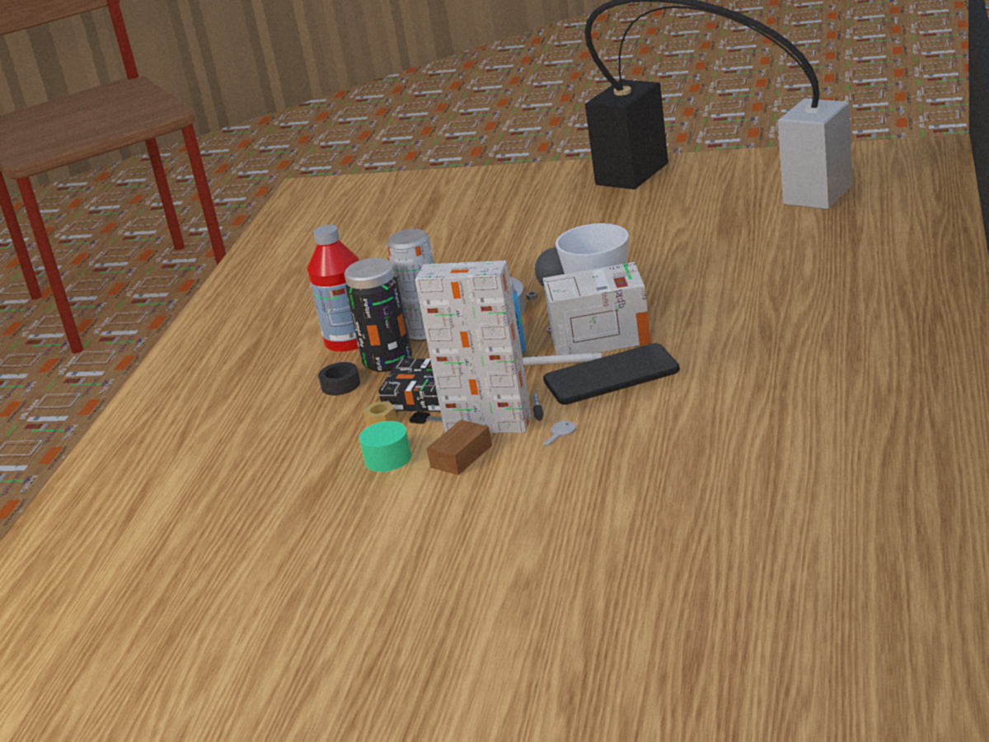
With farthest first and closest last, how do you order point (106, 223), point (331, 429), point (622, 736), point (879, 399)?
point (106, 223) > point (331, 429) > point (879, 399) > point (622, 736)

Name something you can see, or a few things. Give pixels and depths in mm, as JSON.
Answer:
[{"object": "jar", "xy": [377, 313], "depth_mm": 1849}, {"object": "box", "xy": [597, 310], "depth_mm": 1827}]

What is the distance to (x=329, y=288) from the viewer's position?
191.4 centimetres

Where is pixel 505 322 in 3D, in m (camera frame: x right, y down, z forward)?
(0.012, -0.051, 1.654)

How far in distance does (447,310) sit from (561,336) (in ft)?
0.727

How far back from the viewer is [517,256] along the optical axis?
212.6 cm

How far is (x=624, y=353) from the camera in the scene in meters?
1.827

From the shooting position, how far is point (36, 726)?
1404 mm

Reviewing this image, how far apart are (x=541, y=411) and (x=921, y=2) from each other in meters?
3.558

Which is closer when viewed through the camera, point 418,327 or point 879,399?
point 879,399

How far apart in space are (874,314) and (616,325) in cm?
30.4

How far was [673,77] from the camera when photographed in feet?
15.016

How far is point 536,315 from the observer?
77.33 inches

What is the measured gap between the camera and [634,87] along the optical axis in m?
2.264

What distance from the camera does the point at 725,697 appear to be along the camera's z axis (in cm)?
130.2

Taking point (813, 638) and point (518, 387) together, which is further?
point (518, 387)

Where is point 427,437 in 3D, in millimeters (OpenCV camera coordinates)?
(-75, 74, 1744)

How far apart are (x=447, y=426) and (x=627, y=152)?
67.3 centimetres
